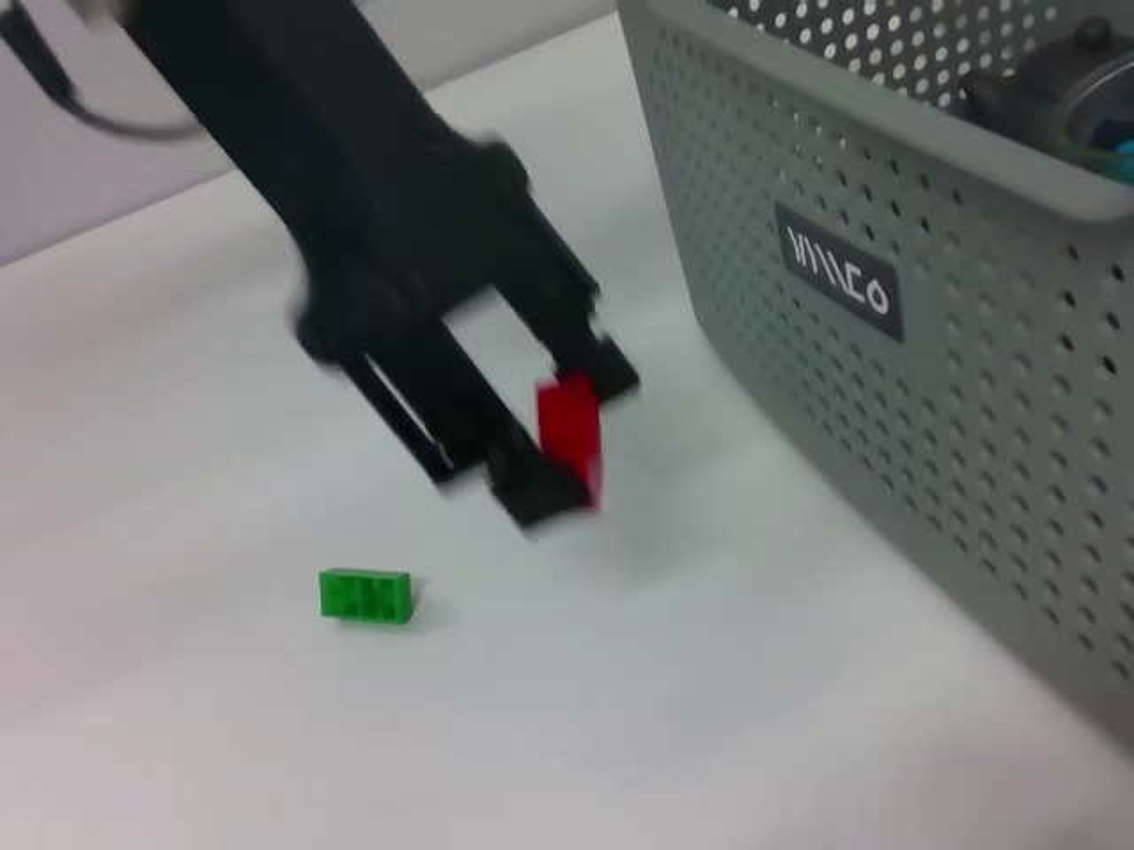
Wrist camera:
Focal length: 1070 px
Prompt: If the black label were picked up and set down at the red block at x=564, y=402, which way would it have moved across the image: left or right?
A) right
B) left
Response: B

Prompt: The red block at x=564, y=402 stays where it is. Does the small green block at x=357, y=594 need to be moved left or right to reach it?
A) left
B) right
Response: B

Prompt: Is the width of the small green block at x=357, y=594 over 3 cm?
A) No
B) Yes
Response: A

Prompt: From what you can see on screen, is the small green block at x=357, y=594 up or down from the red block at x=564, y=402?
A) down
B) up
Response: A

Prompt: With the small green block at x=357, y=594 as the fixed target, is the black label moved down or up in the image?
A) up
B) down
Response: B

